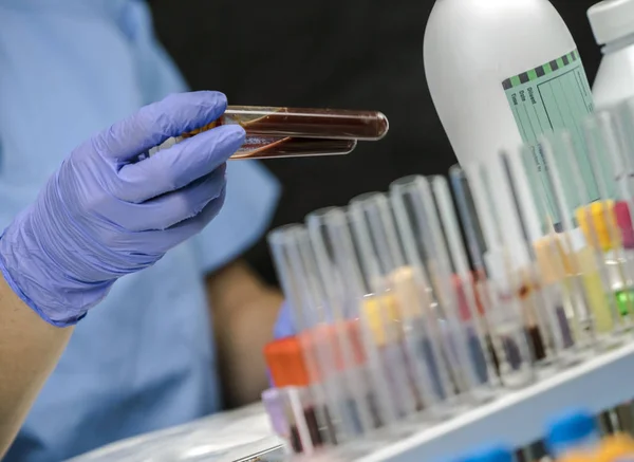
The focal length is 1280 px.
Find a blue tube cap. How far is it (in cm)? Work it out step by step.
Position in the image: (571, 430)
Edge pixels: (546, 443), (594, 419)
Size in pixels = sqrt((594 - 546)**2 + (443 - 419)**2) = 54 px
Real size ~ 1.8 cm
Depth = focal length * real size / size in pixels = 1280 * 1.8 / 54 = 42.7 cm
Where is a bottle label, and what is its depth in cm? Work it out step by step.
Position in the image: (548, 115)
Edge pixels: (548, 62), (559, 219)
Size in pixels = sqrt((559 - 548)**2 + (219 - 62)**2) = 157 px
Real size ~ 6.9 cm
Depth = focal length * real size / size in pixels = 1280 * 6.9 / 157 = 56.3 cm
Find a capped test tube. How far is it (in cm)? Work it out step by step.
Position in the image: (294, 131)
Edge pixels: (140, 156), (387, 127)
Size in pixels = sqrt((387 - 140)**2 + (156 - 127)**2) = 249 px
Real size ~ 10.3 cm
Depth = focal length * real size / size in pixels = 1280 * 10.3 / 249 = 52.9 cm
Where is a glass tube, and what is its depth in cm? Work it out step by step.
Position in the image: (403, 296)
Edge pixels: (365, 195), (436, 417)
Size in pixels = sqrt((436 - 365)**2 + (417 - 195)**2) = 233 px
Real size ~ 8.7 cm
Depth = focal length * real size / size in pixels = 1280 * 8.7 / 233 = 47.8 cm
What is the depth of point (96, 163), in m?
0.545
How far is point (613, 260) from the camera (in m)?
0.505
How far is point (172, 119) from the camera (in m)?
0.533
